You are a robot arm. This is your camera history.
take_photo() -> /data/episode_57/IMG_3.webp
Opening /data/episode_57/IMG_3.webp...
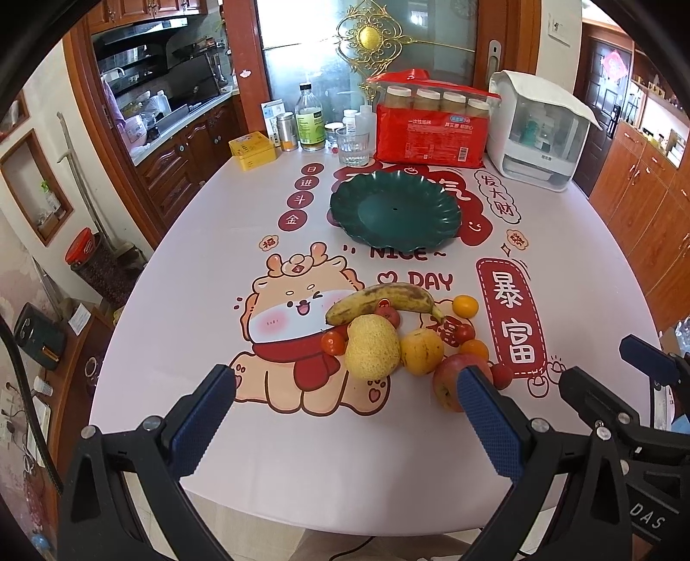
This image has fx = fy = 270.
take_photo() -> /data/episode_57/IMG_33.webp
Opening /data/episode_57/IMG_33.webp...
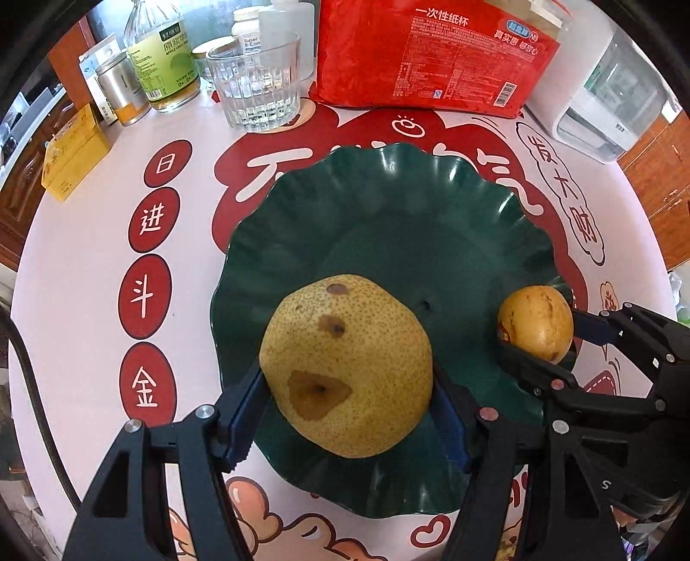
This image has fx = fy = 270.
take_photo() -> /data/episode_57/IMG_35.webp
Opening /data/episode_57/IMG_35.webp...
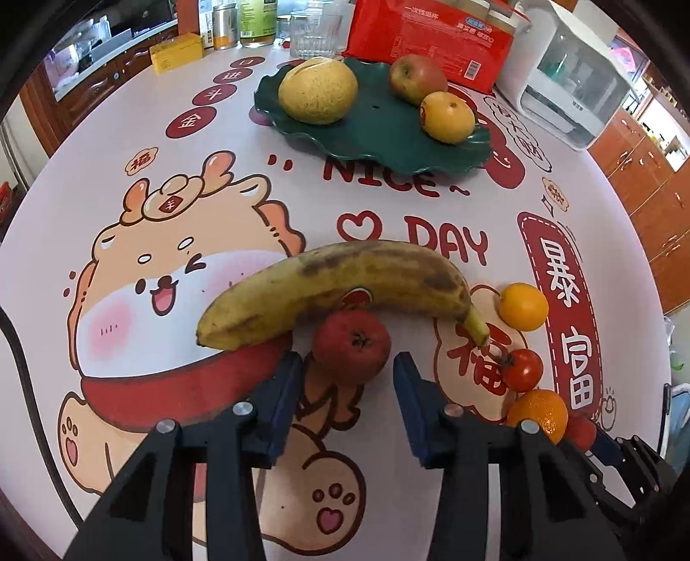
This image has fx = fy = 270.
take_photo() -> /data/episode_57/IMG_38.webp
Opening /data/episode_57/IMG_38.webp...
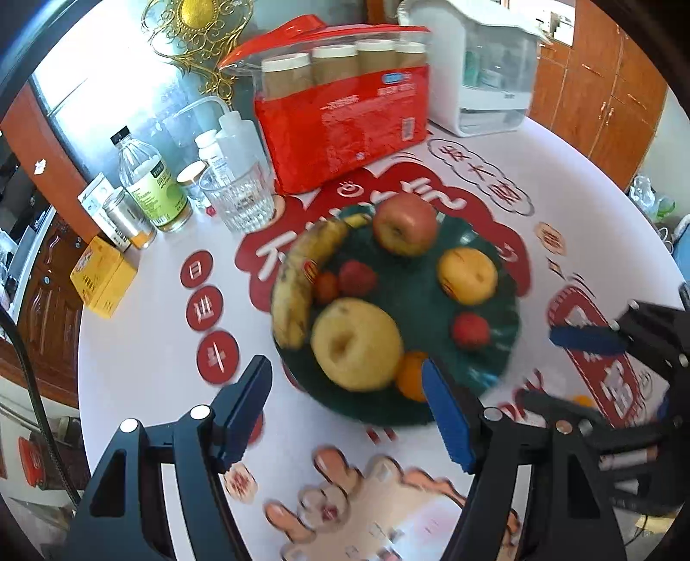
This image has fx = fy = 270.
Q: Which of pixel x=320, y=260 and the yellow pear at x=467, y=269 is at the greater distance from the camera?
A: Pixel x=320, y=260.
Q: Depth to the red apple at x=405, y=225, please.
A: 9 inches.
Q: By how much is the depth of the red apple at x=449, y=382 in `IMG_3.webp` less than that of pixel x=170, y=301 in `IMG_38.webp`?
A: 2 inches.
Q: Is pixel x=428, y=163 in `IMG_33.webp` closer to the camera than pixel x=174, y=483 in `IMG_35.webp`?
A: No.
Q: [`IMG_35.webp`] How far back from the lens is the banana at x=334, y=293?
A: 4 inches.
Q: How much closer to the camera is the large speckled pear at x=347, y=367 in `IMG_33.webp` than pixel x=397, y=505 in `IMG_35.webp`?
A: 1 inch.
